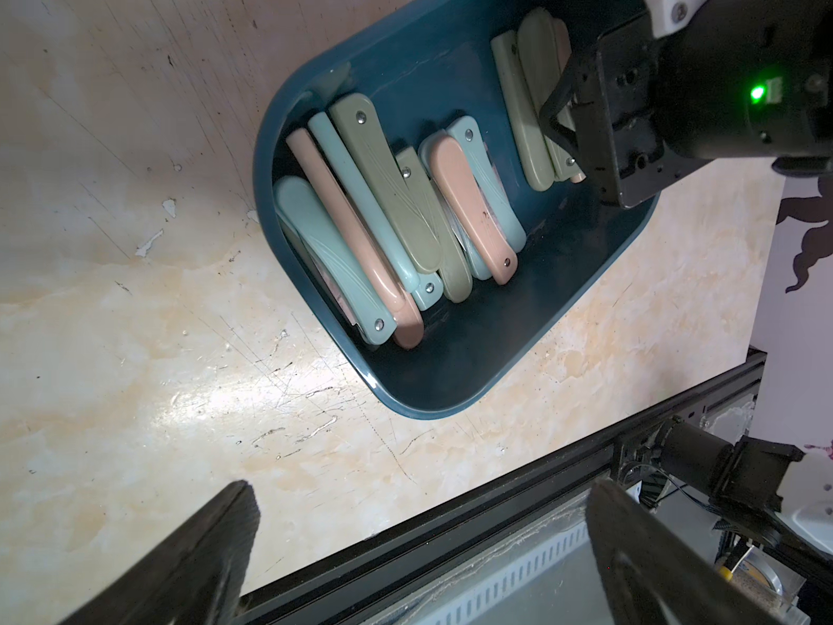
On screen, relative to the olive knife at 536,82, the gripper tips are lower.
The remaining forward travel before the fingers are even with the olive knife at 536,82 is 200 millimeters.
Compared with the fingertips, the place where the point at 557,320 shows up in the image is higher.
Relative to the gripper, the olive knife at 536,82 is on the right.
